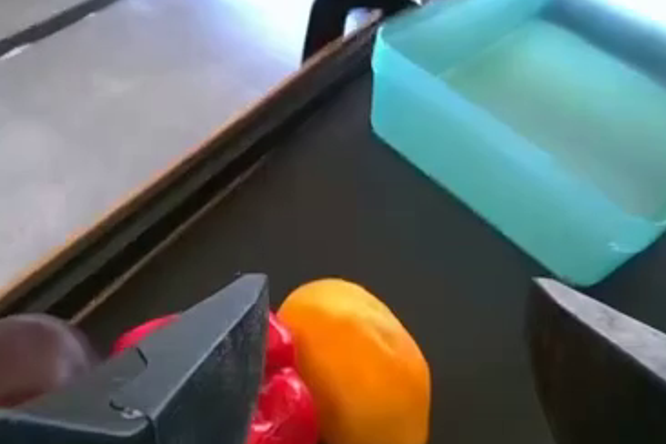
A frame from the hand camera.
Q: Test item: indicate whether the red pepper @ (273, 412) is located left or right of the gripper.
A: left
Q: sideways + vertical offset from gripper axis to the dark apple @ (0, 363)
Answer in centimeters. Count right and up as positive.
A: [-11.5, -5.6]
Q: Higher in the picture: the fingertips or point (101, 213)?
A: point (101, 213)
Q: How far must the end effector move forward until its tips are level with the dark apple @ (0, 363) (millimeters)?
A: 60
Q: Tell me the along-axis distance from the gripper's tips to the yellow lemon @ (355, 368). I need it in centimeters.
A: 8.6
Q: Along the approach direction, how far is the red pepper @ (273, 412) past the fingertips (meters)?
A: 0.056
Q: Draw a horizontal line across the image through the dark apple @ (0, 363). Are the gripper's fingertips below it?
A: no
